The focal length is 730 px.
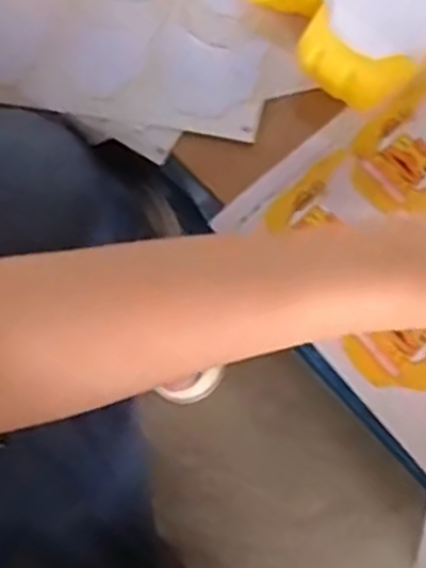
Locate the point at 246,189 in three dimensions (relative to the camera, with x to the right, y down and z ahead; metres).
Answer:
(0.018, -0.050, 0.375)

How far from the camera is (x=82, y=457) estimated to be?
0.402 metres

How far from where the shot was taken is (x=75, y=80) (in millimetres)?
397

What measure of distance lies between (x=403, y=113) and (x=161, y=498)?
1.774 feet

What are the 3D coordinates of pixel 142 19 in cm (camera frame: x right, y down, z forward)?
(-3.8, -14.7, 40.0)

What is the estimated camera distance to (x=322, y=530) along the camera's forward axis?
744 millimetres

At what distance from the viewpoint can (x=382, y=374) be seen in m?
0.344

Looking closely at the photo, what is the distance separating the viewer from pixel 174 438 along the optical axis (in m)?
0.775

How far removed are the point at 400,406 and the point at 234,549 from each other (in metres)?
0.477

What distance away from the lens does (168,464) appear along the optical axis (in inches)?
30.44

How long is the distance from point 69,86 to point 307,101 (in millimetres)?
128

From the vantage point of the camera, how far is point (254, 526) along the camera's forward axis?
2.505 feet

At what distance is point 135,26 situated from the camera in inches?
15.70

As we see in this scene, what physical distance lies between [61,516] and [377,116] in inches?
10.41

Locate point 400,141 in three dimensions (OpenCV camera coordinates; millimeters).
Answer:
(97, -73, 360)

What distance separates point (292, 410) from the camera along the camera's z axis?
753 millimetres
